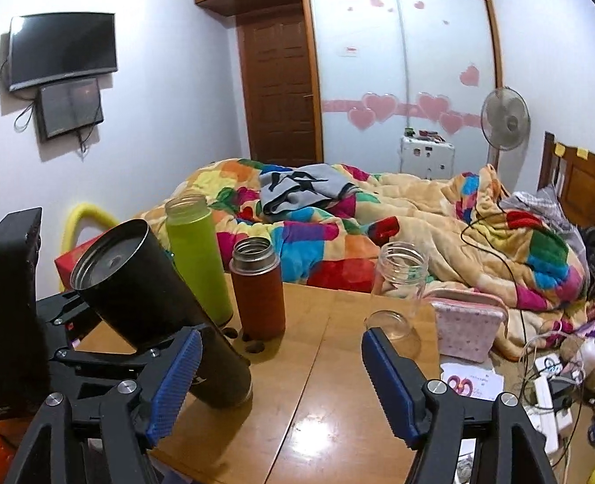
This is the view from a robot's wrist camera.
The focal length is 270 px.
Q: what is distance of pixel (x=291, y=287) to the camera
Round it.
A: Roughly 45 cm
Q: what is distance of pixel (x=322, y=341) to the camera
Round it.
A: Roughly 34 cm
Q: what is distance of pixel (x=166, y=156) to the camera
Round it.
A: Roughly 182 cm
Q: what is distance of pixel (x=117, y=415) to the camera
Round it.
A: Roughly 5 cm
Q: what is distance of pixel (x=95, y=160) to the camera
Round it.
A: Roughly 120 cm
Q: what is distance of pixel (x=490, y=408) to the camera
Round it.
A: Roughly 6 cm
